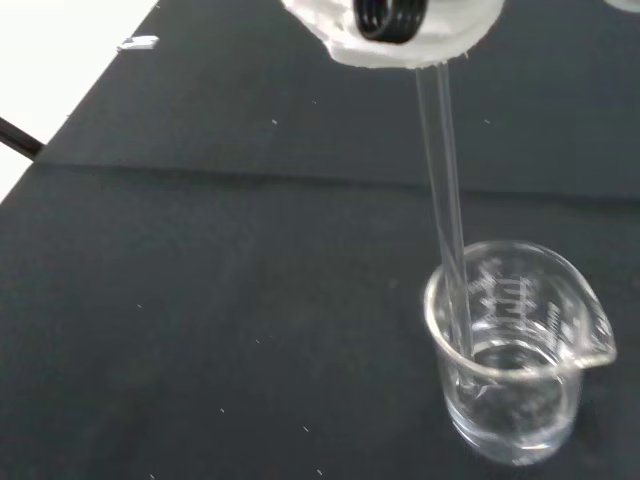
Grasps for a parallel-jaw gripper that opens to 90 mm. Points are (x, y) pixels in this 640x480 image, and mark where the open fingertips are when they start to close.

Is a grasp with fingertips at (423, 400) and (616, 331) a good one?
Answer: Yes

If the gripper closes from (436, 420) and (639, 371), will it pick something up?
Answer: Yes

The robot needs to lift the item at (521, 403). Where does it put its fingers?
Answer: [[413, 330], [623, 343]]

